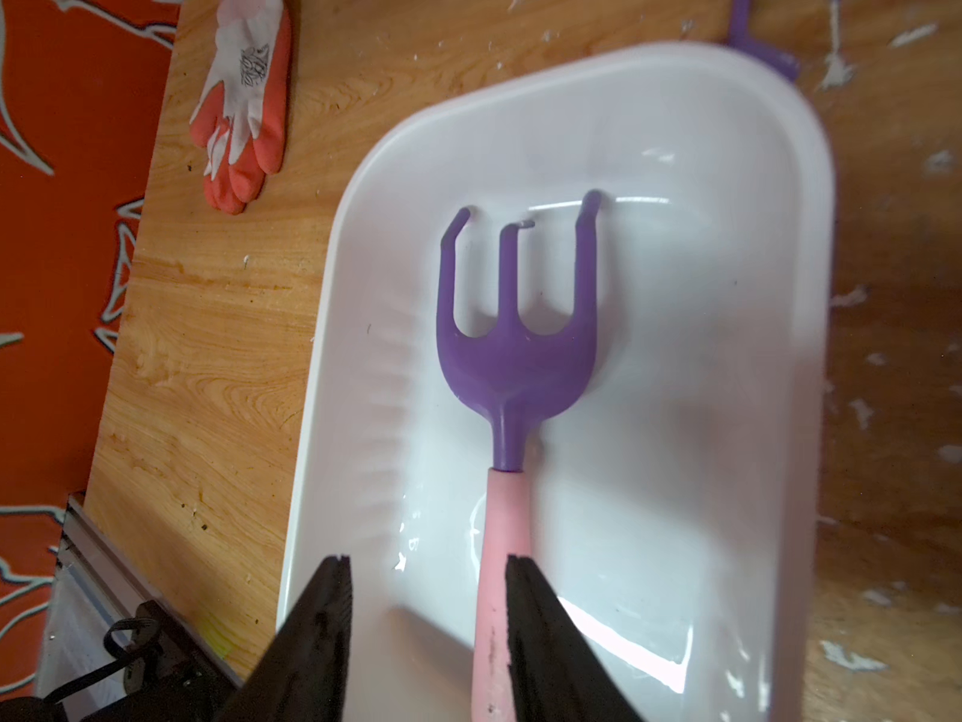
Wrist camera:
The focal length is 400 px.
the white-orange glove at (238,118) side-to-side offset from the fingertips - 157 millimetres left.
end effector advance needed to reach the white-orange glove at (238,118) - 293 millimetres.
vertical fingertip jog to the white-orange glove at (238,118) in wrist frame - 99 millimetres up.
